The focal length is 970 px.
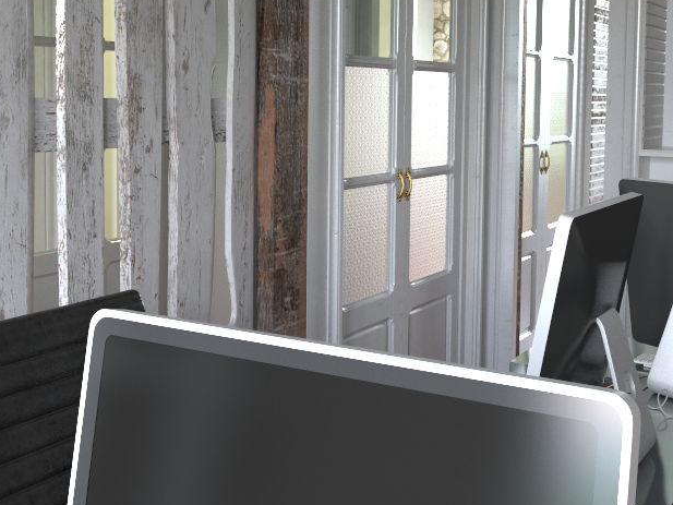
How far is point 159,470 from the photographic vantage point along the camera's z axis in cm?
83

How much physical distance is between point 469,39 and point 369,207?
100 cm

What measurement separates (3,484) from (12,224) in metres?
0.63

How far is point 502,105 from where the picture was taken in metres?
4.04

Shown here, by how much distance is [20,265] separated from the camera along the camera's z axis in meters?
2.07

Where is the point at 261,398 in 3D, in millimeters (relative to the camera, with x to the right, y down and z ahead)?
(-59, 115, 781)

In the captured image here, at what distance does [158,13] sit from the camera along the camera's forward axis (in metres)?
2.34

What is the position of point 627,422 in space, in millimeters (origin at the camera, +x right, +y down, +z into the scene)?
(189, 110, 635)

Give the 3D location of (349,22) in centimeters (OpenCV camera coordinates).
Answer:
(4, -76, 315)

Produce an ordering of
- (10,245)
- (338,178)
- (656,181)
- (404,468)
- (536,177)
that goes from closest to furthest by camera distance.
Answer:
(404,468) → (10,245) → (656,181) → (338,178) → (536,177)

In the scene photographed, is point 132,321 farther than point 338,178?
No

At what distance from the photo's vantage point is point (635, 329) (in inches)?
95.1

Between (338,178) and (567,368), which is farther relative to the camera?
(338,178)

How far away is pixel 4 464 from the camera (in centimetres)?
163

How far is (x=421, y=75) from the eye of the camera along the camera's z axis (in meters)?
3.63

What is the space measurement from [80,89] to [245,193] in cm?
68

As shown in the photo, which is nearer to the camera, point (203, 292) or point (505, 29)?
point (203, 292)

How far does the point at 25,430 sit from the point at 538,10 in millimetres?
3663

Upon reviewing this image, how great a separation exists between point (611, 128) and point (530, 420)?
3.36 m

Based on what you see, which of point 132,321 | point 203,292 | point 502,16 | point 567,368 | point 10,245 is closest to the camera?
point 132,321

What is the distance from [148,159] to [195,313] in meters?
0.45

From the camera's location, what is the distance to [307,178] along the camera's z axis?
2.91 meters

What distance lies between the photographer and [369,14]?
10.7 feet
